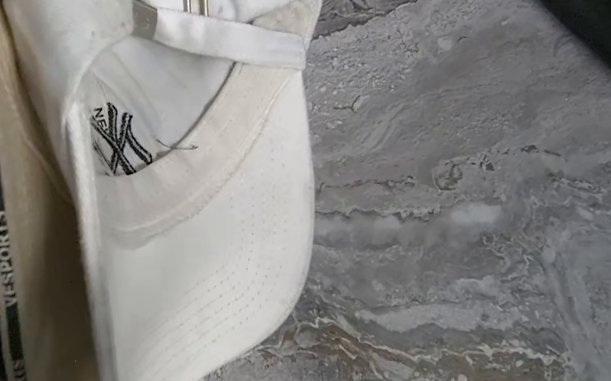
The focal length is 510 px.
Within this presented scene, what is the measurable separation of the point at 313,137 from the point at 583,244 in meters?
0.167

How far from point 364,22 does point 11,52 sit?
0.286m

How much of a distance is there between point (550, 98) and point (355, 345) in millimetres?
217

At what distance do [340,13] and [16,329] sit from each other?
0.300 meters

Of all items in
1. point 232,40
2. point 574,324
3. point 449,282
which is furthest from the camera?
point 574,324

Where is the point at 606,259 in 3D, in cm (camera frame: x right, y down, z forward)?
(16.3, 3.7, 36.4)

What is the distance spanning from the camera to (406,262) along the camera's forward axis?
313 millimetres

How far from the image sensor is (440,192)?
0.338m

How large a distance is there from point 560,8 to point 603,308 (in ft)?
0.636

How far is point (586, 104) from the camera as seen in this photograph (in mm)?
408

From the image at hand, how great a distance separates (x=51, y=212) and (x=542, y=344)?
0.932 ft

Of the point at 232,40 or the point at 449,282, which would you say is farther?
the point at 449,282

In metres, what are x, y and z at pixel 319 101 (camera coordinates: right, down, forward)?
(0.004, -0.052, 0.330)

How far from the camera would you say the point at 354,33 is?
0.360m

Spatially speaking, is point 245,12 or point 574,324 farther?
point 574,324

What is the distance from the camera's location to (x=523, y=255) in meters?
0.343

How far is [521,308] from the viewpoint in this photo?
0.330m

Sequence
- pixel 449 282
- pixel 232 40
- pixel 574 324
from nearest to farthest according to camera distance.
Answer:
pixel 232 40, pixel 449 282, pixel 574 324

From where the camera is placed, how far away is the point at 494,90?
15.10 inches

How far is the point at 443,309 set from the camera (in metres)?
0.310

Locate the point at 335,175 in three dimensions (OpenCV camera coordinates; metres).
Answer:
(0.013, -0.008, 0.315)

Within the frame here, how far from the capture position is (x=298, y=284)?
0.847 ft
